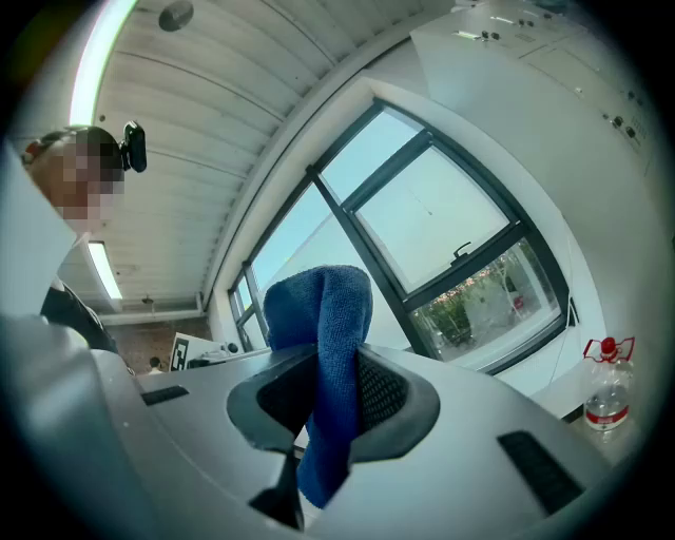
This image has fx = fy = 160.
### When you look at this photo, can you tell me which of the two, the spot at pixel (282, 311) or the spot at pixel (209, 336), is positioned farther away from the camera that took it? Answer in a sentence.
Comparing how far the spot at pixel (282, 311) and the spot at pixel (209, 336) are from the camera, the farther is the spot at pixel (209, 336).

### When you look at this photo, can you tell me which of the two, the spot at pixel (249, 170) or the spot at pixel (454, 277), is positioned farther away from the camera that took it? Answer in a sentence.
Comparing how far the spot at pixel (249, 170) and the spot at pixel (454, 277) are from the camera, the farther is the spot at pixel (249, 170).

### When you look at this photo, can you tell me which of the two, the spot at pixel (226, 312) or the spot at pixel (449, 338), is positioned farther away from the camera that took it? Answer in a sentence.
Comparing how far the spot at pixel (226, 312) and the spot at pixel (449, 338) are from the camera, the farther is the spot at pixel (226, 312).

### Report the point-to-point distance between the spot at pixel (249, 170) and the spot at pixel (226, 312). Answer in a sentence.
The estimated distance from the spot at pixel (226, 312) to the spot at pixel (249, 170) is 2447 mm.

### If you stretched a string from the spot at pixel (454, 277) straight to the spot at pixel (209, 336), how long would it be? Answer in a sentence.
The estimated distance from the spot at pixel (209, 336) to the spot at pixel (454, 277) is 4369 mm.

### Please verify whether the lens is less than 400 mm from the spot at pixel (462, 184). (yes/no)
No.

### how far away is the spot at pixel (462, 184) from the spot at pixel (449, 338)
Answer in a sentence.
The distance of the spot at pixel (449, 338) from the spot at pixel (462, 184) is about 992 mm.

